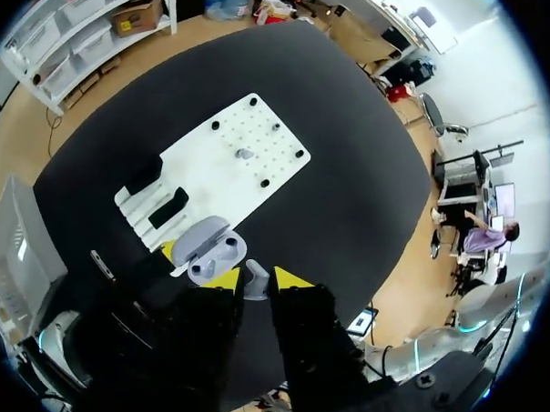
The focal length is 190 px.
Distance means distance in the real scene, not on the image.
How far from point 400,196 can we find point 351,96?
0.272 meters

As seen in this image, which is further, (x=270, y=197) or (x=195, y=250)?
(x=270, y=197)

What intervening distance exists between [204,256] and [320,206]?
24.1 centimetres

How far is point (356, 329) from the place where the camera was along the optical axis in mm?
797

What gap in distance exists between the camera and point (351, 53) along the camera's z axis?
0.808 meters

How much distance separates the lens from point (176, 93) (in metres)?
0.260

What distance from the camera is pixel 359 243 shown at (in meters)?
0.353

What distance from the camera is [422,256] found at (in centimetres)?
151.9

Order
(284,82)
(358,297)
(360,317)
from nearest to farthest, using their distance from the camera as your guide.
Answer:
(284,82) → (358,297) → (360,317)

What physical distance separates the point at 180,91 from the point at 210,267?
0.302 meters

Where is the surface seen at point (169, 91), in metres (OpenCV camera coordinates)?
(-0.182, -0.202, 0.257)

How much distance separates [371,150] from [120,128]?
0.501 m

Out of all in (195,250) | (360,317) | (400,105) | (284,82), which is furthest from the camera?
(400,105)

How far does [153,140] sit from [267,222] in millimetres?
226

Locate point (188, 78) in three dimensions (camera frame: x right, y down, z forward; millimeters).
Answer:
(-153, -232, 267)

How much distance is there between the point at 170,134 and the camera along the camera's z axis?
25.7 cm

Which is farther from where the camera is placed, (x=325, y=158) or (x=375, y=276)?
(x=375, y=276)

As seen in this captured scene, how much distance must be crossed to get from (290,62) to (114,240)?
48.6 cm

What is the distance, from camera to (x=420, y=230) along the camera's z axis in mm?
1514

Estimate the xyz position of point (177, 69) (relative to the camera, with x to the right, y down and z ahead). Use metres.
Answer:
(-0.181, -0.258, 0.260)

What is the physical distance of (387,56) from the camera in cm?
74.1

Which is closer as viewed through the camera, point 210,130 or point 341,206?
point 210,130

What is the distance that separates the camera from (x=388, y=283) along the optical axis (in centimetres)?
131.4
